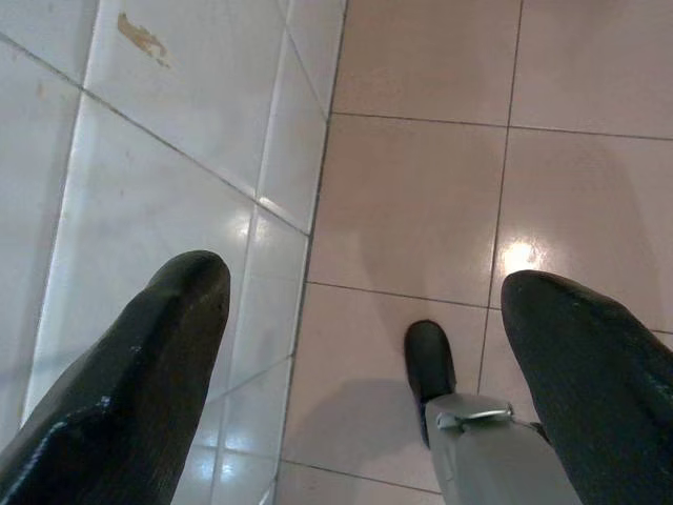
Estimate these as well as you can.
How much farther into the scene does the surface at (467,222) lie than the white tiled wall seen at (159,189), in centimetres?
approx. 37 cm

Does the camera see the surface at (603,449) at a greater distance than the surface at (359,106)? Answer yes or no.
no

Am I right that the surface at (446,216) is closer to the camera than the surface at (19,293), or not? Answer yes or no.
no

Find the distance between the surface at (201,16) and the camera. Give it in centimetres.
approx. 32 cm

If I drew a straight line from the surface at (603,449) to the white tiled wall seen at (159,189), how long would it be, in centimetres?
approx. 29 cm

Tell me how far into the scene the surface at (627,198) sits, measured from the camera. Give it in centimetres.
approx. 64 cm

